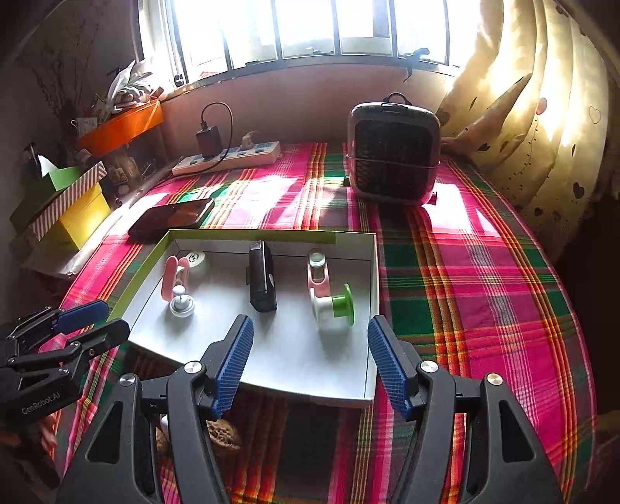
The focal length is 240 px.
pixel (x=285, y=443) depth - 5.1 inches
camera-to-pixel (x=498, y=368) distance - 5.5 inches
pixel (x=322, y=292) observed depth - 7.7 inches
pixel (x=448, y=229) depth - 10.4 inches
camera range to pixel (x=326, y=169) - 16.0 inches
